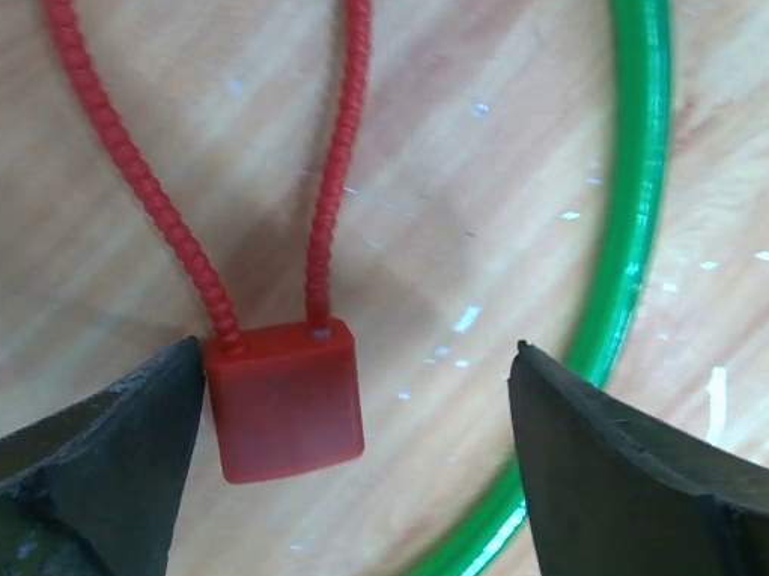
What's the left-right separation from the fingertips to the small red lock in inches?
left 0.6 inches

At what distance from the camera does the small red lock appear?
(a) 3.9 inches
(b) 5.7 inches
(b)

